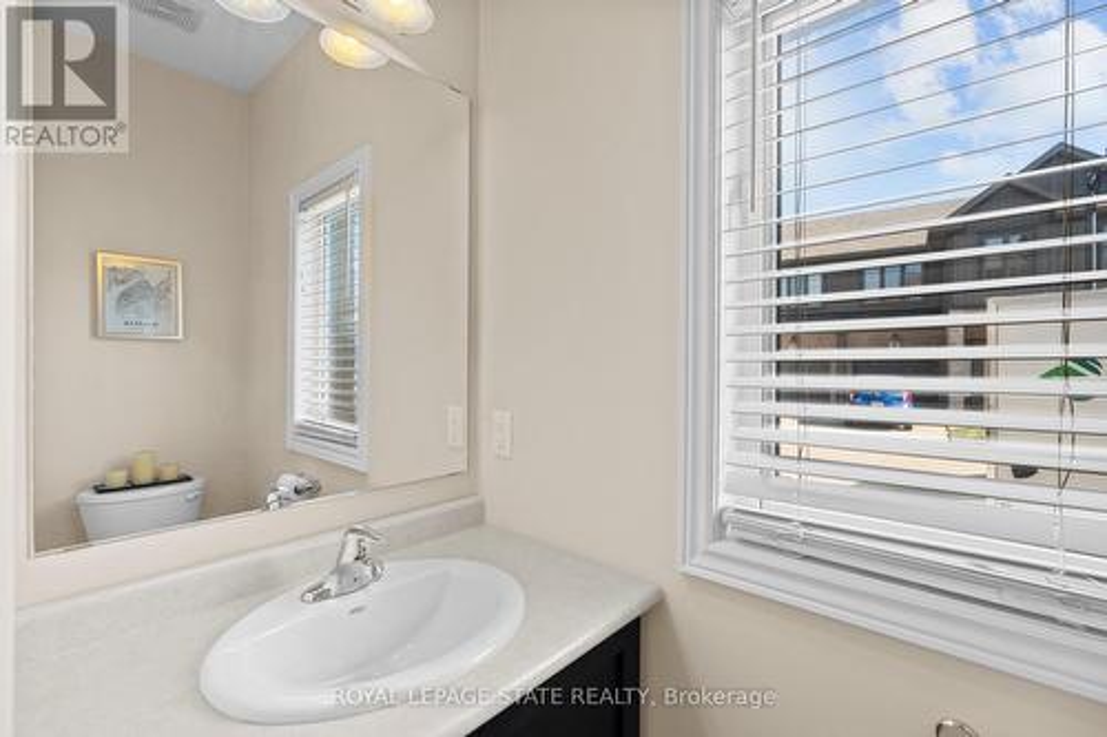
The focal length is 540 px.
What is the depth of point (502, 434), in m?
1.43
